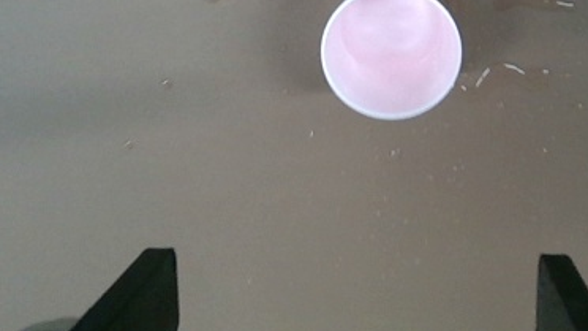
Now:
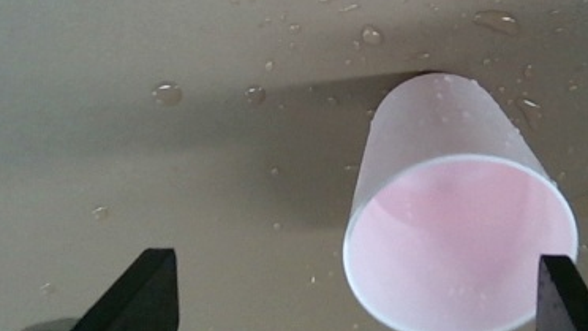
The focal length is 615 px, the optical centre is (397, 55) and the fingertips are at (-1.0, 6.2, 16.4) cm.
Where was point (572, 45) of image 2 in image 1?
out of view
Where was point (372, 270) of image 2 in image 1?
[343, 80]
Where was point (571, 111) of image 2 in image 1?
out of view
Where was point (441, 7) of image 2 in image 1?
out of view
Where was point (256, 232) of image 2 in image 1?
[272, 97]
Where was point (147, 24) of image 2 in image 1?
out of view
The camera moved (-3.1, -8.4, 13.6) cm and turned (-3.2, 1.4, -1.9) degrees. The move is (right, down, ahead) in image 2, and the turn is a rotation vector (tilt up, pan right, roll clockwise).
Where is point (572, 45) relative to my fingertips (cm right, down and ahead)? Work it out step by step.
Match in image 1: out of view, so can't triangulate
Depth by eye: about 26.4 cm
Right of the camera = (x - centre x) * depth / focal length = (572 - 397) * 26.4 / 615 = 7.5 cm
Down from the camera = (y - centre y) * depth / focal length = (45 - 55) * 26.4 / 615 = -0.4 cm
Offset = (right, down, depth) - fingertips = (7.5, -0.4, 26.4) - (-1.0, 6.2, 16.4) = (8.5, -6.6, 10.0) cm
Between the fingers? no
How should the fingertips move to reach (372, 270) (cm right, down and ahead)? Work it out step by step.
Match in image 1: (343, 80)
Lens distortion: small
Corrected for the turn = (343, 80) rotated by (3.2, -1.4, 1.9) degrees = (328, 44)
Shift in y = 44 - 270 = -226 px
Pixels from centre = 44 - 55 = -11 px
Depth = (focal length * move down - pixels from centre * move ahead) / shift = (615 * (-8.4) - (-11) * 13.6) / (-226) = (-5166 - (-149.6)) / (-226) = -5016.4 / (-226) = 22.2 cm
Right of the camera = (x - centre x) * depth / focal length = (372 - 397) * 22.2 / 615 = -0.9 cm
Down from the camera = (y - centre y) * depth / focal length = (270 - 55) * 22.2 / 615 = 7.8 cm
Offset = (right, down, depth) - fingertips = (-0.9, 7.8, 22.2) - (-1.0, 6.2, 16.4) = (0.1, 1.6, 5.8) cm
Between the fingers? no
